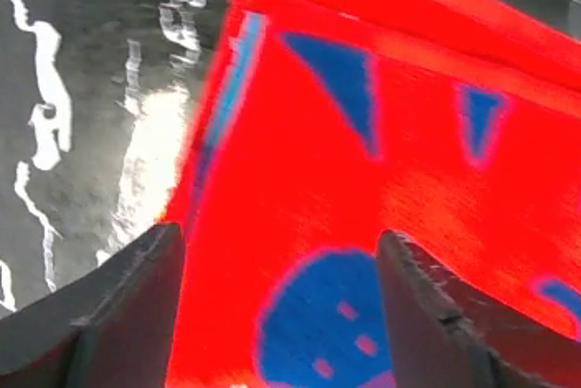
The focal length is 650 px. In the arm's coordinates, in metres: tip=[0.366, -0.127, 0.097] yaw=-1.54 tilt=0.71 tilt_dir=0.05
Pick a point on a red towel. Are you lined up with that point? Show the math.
Red towel: pixel (382, 98)
Going straight down, the gripper lands at: (284, 193)
Gap right in the picture ≈ 0.031 m
Gap up in the picture ≈ 0.032 m
Picture right, in the arm's axes = (cos(yaw), sin(yaw)) = (cos(-1.54), sin(-1.54)) = (0.031, -1.000)
Picture up, in the arm's axes = (-sin(yaw), cos(yaw)) = (1.000, 0.031)
Move = gap right · picture right + gap up · picture up = 0.031 · (0.031, -1.000) + 0.032 · (1.000, 0.031) = (0.033, -0.030) m
Goal = tip + move = (0.366, -0.127) + (0.033, -0.030) = (0.399, -0.157) m
Length of the move = √(0.033² + (-0.030)²) = 0.045 m
Lined up (within 0.02 m)? 0.045 ≥ 0.02, so no
